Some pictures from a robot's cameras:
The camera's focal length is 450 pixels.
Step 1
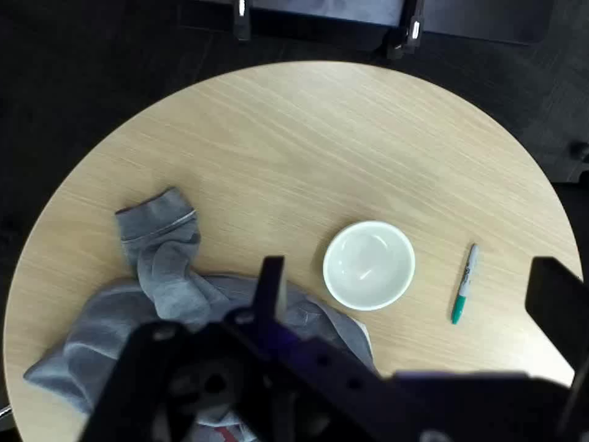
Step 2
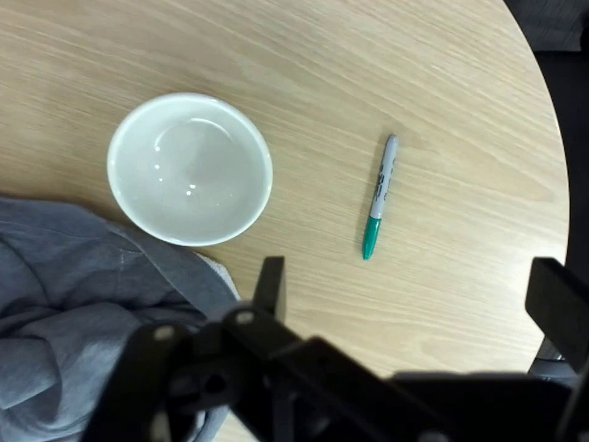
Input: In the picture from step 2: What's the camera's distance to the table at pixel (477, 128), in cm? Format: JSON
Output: {"value_cm": 43.6}
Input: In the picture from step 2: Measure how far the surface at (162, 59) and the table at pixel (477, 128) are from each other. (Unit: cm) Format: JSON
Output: {"value_cm": 29.9}
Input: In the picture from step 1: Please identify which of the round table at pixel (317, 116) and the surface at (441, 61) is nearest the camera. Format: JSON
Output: {"value": "round table at pixel (317, 116)"}
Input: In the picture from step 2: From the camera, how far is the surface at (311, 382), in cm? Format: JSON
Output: {"value_cm": 8.5}
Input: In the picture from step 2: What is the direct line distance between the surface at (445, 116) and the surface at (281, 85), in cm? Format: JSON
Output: {"value_cm": 16.0}
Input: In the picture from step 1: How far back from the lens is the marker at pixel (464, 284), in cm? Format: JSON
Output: {"value_cm": 69.1}
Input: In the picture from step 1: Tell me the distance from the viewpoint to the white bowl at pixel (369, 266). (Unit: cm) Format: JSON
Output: {"value_cm": 67.0}
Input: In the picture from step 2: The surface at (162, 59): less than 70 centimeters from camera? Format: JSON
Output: {"value": true}
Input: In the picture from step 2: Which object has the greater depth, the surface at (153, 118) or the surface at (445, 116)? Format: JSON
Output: {"value": "surface at (445, 116)"}
